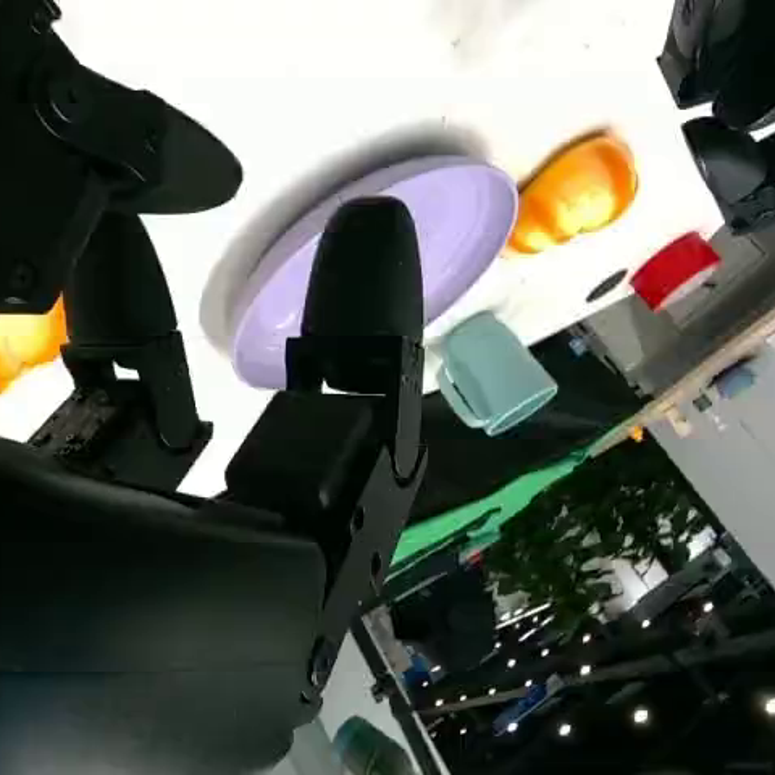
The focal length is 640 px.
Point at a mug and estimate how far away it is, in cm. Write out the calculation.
Position in the image: (493, 383)
Edges: (451, 405), (525, 345)
Span in pixels = √((525 - 451)² + (405 - 345)²) = 95 px
Actual span ≈ 8.6 cm
Depth = focal length · actual span / span in pixels = 640 · 8.6 / 95 = 57.9 cm
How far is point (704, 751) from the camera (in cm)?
409.7
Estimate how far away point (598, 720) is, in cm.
450.4
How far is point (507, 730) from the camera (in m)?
4.614
